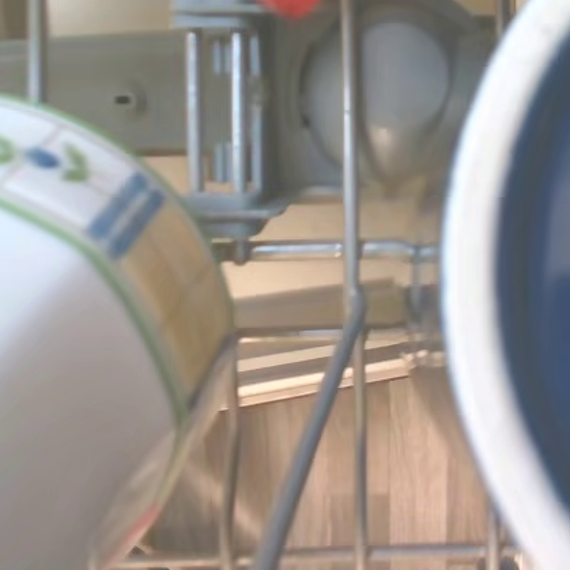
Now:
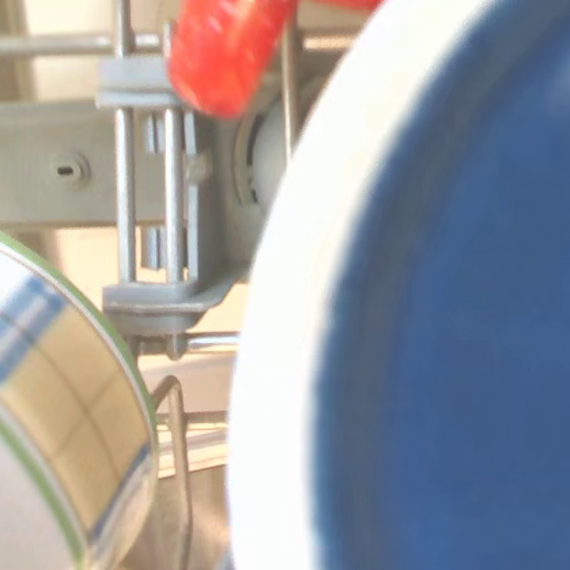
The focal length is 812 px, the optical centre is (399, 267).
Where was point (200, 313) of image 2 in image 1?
[264, 222]
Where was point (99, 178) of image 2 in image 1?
[155, 107]
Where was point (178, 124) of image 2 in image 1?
[244, 47]
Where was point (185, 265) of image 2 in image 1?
[249, 179]
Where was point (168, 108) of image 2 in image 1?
[235, 31]
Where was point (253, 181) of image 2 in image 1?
[305, 108]
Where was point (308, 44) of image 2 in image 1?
out of view
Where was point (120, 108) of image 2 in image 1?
[191, 30]
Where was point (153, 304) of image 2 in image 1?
[222, 210]
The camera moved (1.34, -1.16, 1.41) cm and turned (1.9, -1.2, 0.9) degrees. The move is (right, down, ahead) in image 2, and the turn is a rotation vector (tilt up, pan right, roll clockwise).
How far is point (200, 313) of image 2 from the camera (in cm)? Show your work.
Match in image 1: (264, 222)
Lens distortion: small
With the camera's turn undone = (264, 222) rotated by (-1.9, 1.2, -0.9) degrees = (281, 251)
Shift in x = 281 − 200 = 81 px
Pixels from centre = 281 − 399 = -118 px
Depth = (focal length × move right − pixels from centre × move ahead) ÷ shift = (812 × 1.34 − (-118) × 1.41) ÷ 81 = (1088.08 − (-166.38)) ÷ 81 = 1254.46 ÷ 81 = 15.5 cm
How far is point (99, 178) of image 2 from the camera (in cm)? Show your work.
Match in image 1: (155, 107)
Lens distortion: small
With the camera's turn undone = (155, 107) rotated by (-1.9, 1.2, -0.9) degrees = (173, 139)
Shift in x = 173 − 99 = 74 px
Pixels from centre = 173 − 399 = -226 px
Depth = (focal length × move right − pixels from centre × move ahead) ÷ shift = (812 × 1.34 − (-226) × 1.41) ÷ 74 = (1088.08 − (-318.66)) ÷ 74 = 1406.74 ÷ 74 = 19.0 cm
